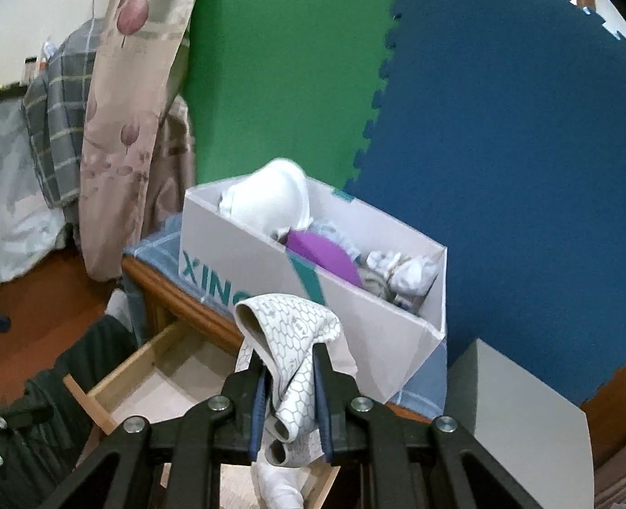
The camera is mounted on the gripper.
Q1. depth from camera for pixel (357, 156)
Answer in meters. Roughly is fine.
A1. 0.63

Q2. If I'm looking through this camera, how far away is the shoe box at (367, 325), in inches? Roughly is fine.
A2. 9

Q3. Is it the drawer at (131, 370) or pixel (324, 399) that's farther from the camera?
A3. drawer at (131, 370)

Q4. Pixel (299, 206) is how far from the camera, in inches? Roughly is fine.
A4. 15

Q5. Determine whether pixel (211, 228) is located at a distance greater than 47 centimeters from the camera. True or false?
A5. False

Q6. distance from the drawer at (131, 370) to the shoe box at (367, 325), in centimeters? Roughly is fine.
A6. 39

